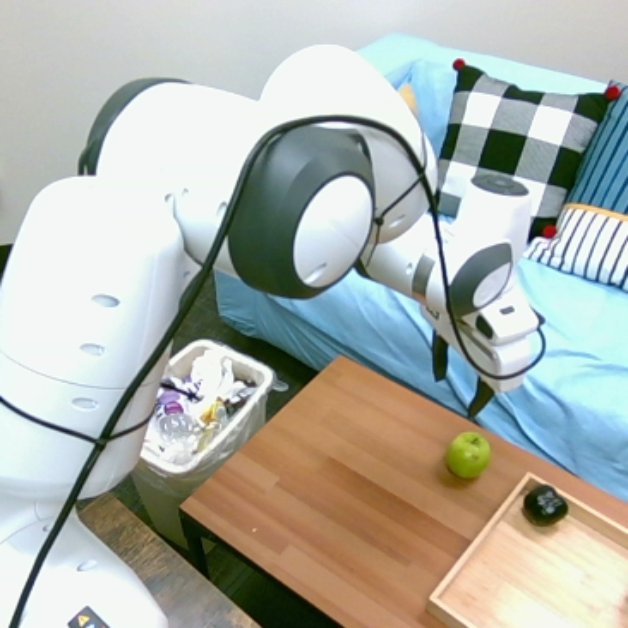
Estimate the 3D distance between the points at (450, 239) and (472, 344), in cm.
20.1
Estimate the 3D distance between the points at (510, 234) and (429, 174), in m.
0.259
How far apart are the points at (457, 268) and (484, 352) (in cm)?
18.8
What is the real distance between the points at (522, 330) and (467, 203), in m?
0.175
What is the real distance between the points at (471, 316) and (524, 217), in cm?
13.9
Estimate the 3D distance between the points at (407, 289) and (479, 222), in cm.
10.8
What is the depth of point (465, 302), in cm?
76.2
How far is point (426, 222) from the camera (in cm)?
78.3
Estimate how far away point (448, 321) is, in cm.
95.5
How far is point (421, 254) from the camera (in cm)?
76.6
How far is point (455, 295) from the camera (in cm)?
75.4
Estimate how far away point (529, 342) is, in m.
0.857
